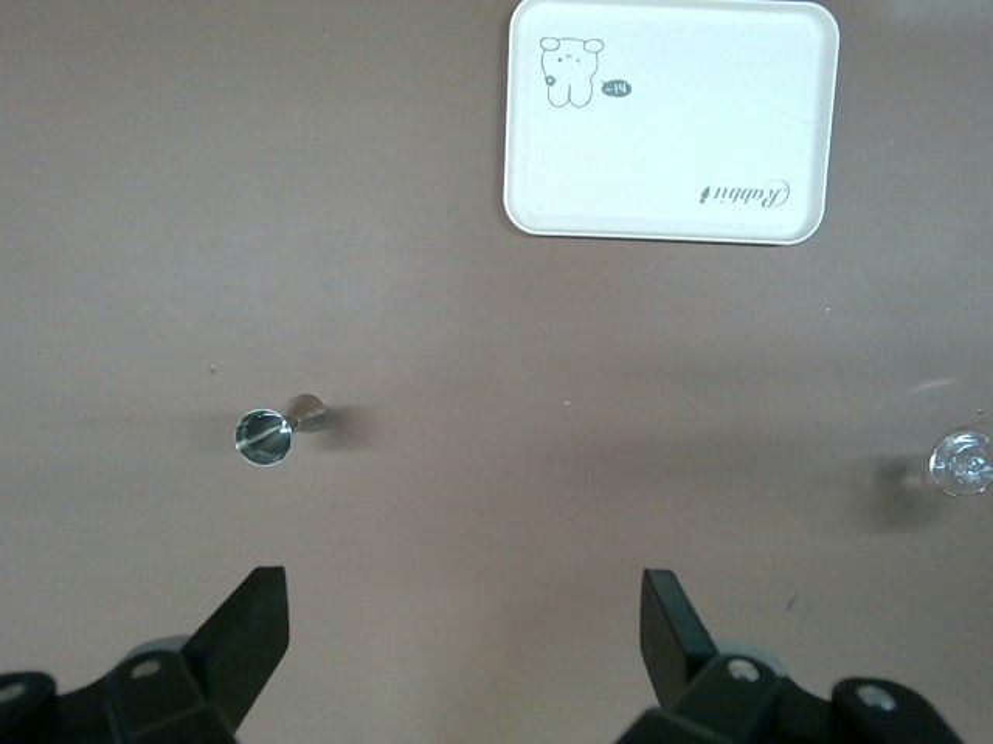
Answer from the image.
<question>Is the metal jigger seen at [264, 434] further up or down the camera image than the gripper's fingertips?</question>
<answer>up</answer>
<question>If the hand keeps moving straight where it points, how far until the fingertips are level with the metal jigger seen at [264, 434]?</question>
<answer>328 millimeters</answer>
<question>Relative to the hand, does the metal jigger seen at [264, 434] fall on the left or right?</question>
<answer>left</answer>
